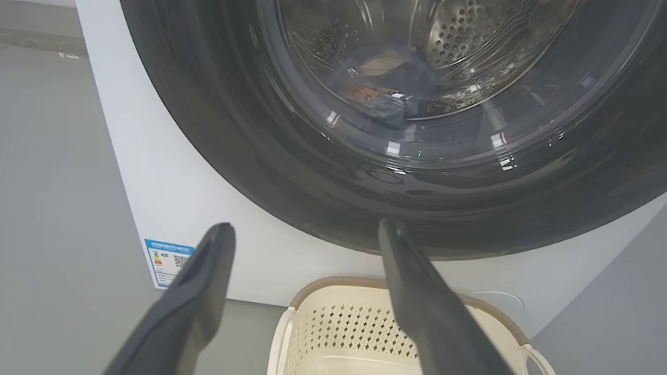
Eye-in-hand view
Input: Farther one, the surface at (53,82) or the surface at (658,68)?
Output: The surface at (53,82)
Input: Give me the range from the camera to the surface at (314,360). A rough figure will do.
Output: 507 millimeters
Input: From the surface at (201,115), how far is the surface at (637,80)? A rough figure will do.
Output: 333 millimeters
